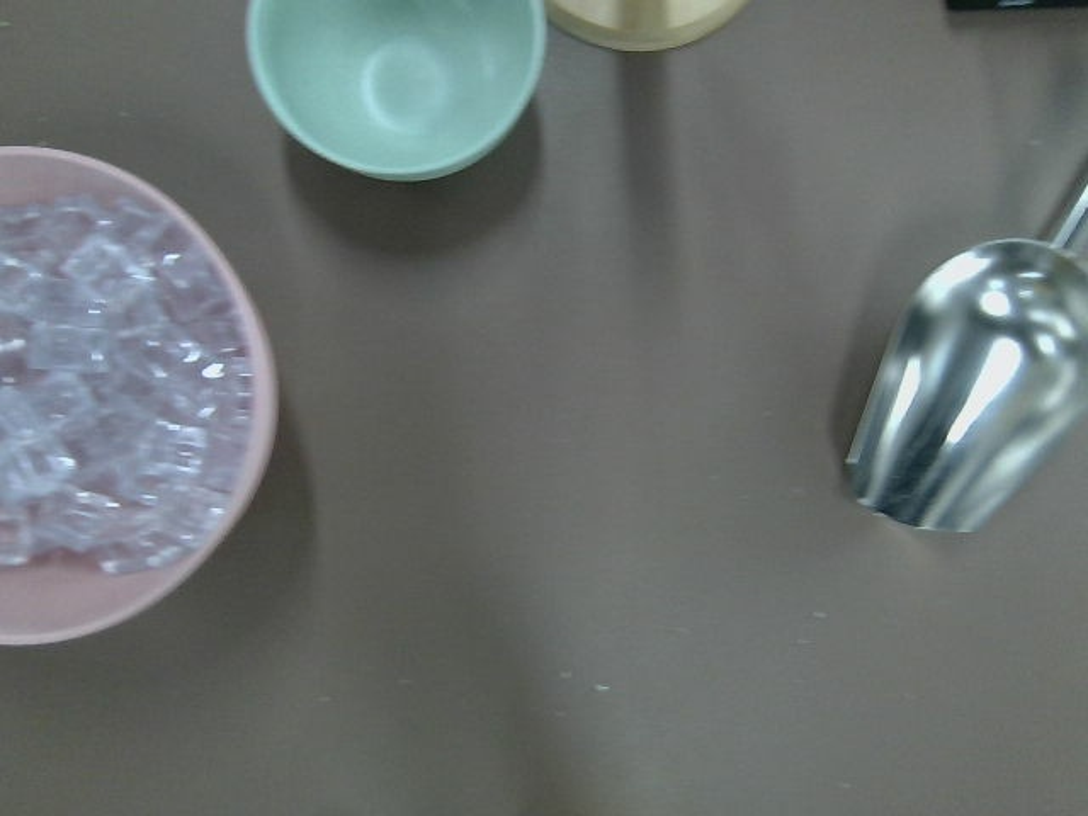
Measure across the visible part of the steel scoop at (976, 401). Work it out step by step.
Real size ≈ 14.5 cm
Opposite edges: (928, 527), (1039, 242)
Size in the image = √((1039 - 928)² + (527 - 242)²) = 306 px
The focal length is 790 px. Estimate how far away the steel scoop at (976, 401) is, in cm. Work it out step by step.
Distance = focal length · real size / size in the image = 790 · 14.5 / 306 = 37.4 cm
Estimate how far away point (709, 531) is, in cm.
40.2
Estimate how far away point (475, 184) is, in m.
0.410
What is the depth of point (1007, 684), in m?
0.399
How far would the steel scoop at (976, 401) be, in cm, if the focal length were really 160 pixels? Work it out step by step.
Distance = focal length · real size / size in the image = 160 · 14.5 / 306 = 7.6 cm
